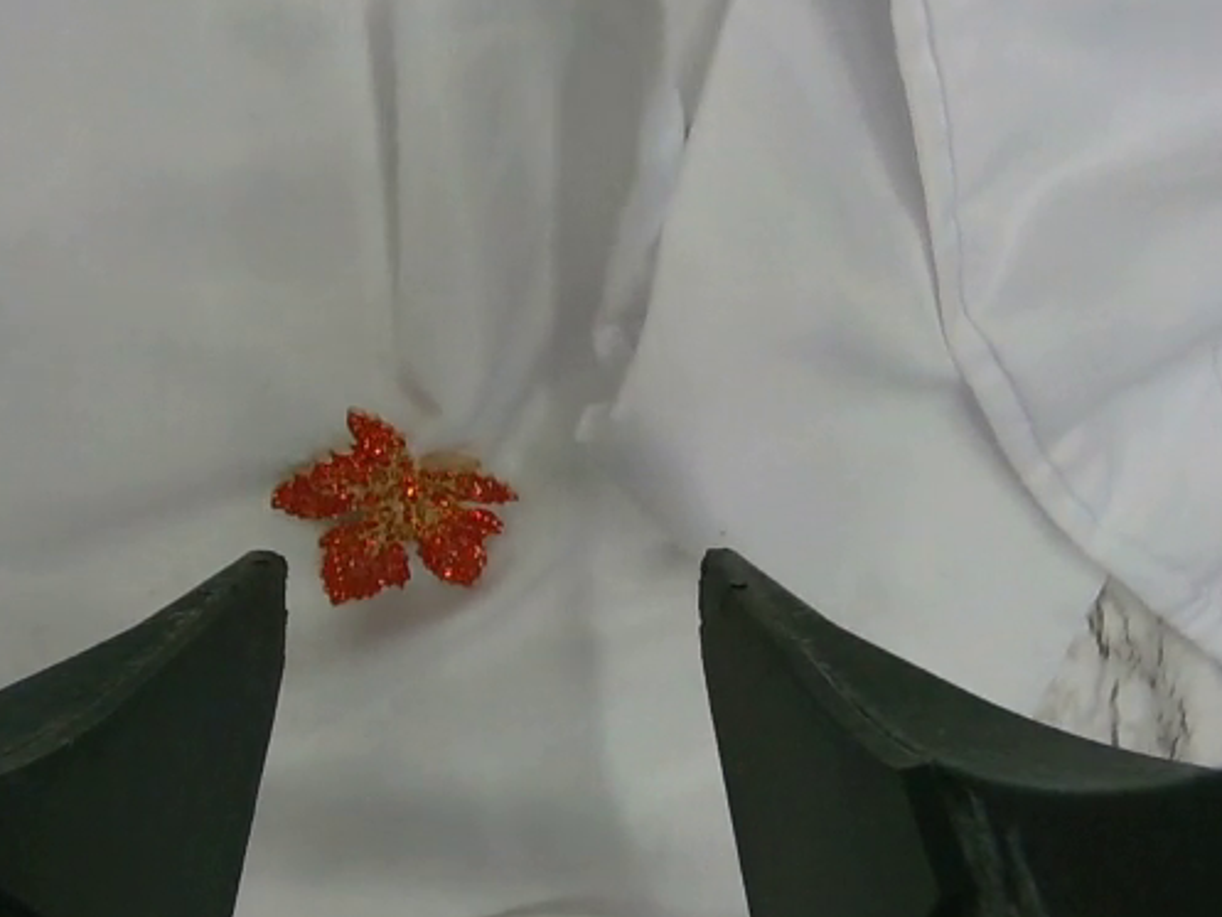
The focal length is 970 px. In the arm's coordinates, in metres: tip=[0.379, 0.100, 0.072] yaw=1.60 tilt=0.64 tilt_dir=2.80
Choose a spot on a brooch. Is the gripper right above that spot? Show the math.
Brooch: at (394, 507)
Where the gripper would land: (439, 492)
Error right in the picture: about -0.009 m
Error up in the picture: about -0.002 m
Picture right, in the arm's axes = (cos(yaw), sin(yaw)) = (cos(1.60), sin(1.60)) = (-0.029, 1.000)
Picture up, in the arm's axes = (-sin(yaw), cos(yaw)) = (-1.000, -0.029)
Move = error right * picture right + error up * picture up = -0.009 * (-0.029, 1.000) + (-0.002) * (-1.000, -0.029) = (0.002, -0.009) m
Goal = tip + move = (0.379, 0.100) + (0.002, -0.009) = (0.381, 0.091) m
Length of the move = sqrt(0.002^2 + (-0.009)^2) = 0.009 m
Lined up (within 0.02 m)? 0.009 < 0.02, so yes
